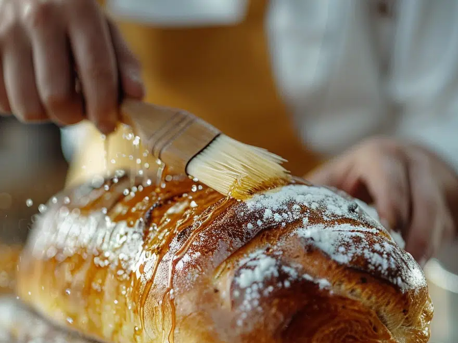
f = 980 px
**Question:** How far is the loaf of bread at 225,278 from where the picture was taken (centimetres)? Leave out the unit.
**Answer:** 55.1

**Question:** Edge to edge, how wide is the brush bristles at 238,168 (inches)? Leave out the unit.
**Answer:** 1.3

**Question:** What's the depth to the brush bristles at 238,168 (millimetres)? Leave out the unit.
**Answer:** 580

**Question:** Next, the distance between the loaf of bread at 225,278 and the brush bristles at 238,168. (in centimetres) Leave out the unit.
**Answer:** 7.1

